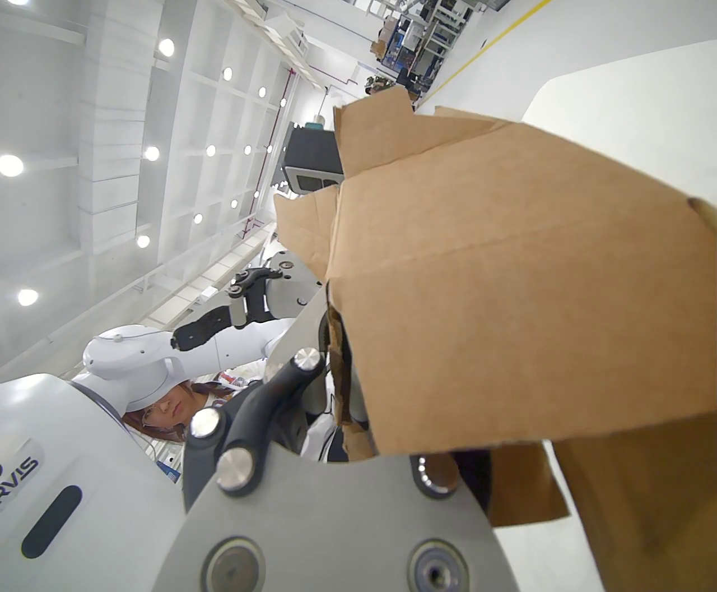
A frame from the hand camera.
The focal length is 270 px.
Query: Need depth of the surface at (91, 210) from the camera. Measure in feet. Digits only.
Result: 11.7
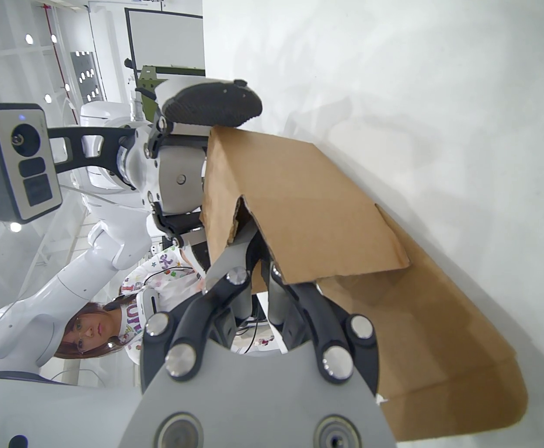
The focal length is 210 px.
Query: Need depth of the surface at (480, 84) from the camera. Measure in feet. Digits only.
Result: 0.2
